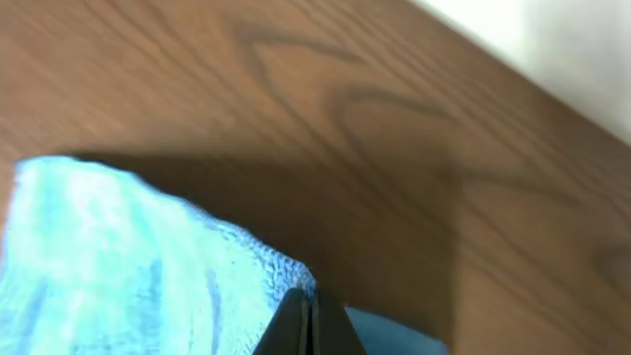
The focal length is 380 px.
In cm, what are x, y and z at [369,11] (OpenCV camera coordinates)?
(4.4, -13.7, 31.6)

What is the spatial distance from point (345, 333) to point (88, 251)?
0.895ft

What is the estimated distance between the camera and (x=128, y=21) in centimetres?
30.3

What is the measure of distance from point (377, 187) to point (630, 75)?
20.4 centimetres

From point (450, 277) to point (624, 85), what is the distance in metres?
0.198

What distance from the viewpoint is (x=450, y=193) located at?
30.2cm

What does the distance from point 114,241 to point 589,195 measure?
0.370 meters

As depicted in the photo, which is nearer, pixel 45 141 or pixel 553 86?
pixel 45 141

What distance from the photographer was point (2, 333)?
26.9 centimetres

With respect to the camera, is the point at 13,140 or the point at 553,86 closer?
the point at 13,140

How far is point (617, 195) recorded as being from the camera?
31.0cm

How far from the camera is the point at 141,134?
29.4 cm

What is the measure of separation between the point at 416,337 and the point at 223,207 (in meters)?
0.174

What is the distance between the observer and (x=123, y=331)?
0.272 m

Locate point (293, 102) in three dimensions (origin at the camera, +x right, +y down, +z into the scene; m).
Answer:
(-0.017, -0.059, 0.303)

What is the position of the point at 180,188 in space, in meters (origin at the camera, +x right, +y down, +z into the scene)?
(-0.103, 0.009, 0.290)

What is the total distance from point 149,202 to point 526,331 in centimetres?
30.0

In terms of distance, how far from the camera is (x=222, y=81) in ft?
0.991

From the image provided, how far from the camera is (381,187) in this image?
300mm

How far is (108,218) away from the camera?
27.9 cm
